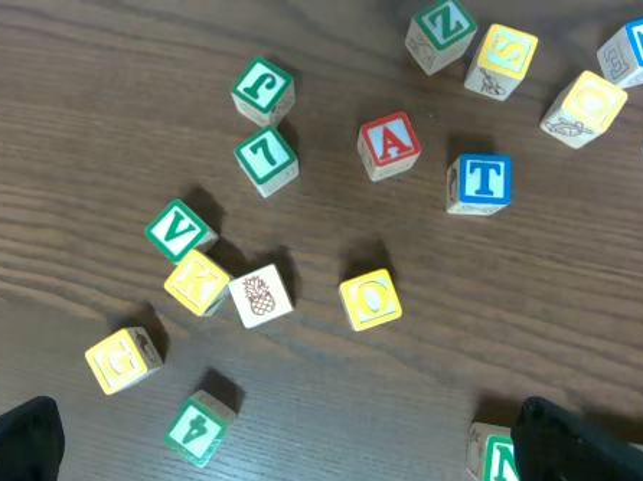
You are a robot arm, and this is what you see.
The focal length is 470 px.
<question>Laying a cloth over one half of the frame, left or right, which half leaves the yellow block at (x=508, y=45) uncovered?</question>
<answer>Left</answer>
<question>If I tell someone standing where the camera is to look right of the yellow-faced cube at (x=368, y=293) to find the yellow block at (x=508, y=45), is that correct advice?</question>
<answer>Yes</answer>
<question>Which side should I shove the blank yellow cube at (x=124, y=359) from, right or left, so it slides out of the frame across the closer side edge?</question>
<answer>Right</answer>
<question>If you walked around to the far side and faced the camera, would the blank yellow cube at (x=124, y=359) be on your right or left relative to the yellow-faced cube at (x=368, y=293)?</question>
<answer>Right</answer>
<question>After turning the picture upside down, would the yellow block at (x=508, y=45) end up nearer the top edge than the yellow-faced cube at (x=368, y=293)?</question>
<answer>No</answer>
